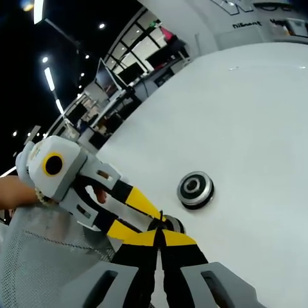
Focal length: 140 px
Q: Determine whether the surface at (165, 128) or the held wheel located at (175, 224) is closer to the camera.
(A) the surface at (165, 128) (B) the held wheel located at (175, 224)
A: B
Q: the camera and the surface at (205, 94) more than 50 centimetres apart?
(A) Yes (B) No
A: B
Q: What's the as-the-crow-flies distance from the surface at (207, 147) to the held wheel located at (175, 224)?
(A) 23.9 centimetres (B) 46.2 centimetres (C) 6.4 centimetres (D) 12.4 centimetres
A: D
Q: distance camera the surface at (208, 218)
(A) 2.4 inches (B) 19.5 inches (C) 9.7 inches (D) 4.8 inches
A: D
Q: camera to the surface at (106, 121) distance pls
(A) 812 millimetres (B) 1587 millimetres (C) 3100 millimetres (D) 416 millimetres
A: C
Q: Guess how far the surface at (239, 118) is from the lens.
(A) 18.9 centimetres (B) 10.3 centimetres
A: A
